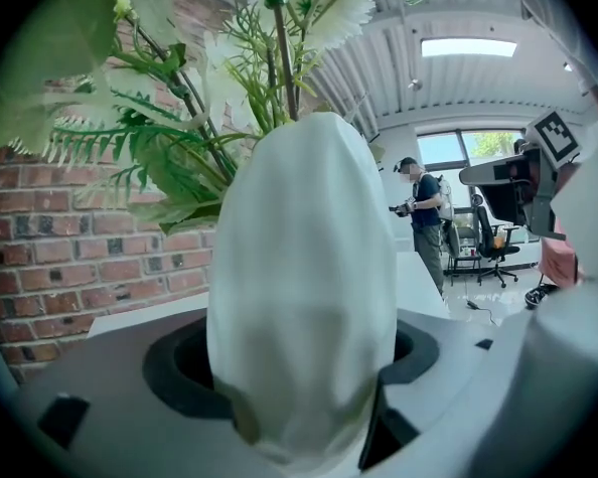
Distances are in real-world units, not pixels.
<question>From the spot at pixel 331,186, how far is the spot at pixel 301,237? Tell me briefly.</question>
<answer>Looks like 3.3 centimetres.</answer>
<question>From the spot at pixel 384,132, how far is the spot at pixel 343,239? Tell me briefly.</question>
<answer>Looks like 330.9 centimetres.</answer>
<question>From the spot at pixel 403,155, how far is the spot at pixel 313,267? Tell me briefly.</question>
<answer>Looks like 308.7 centimetres.</answer>
